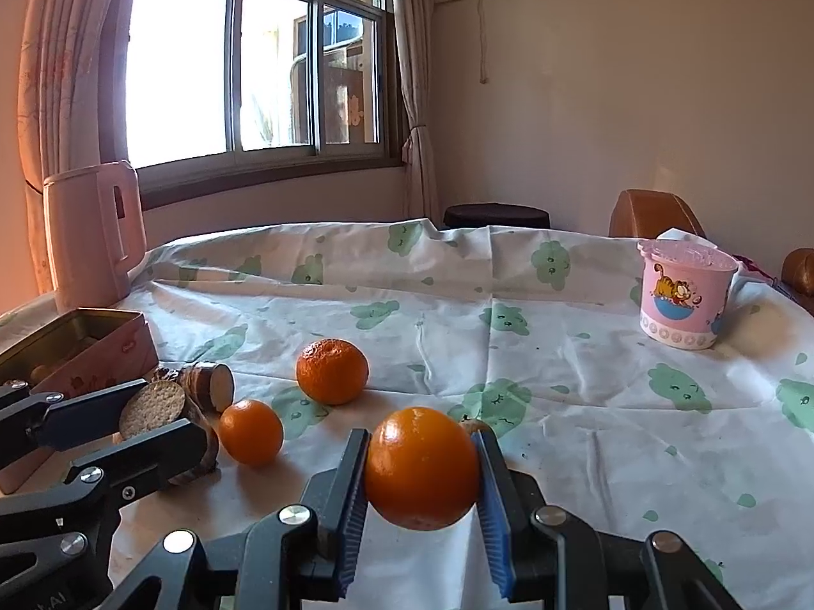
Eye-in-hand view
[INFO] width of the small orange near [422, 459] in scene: 30 millimetres
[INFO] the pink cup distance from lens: 276 millimetres
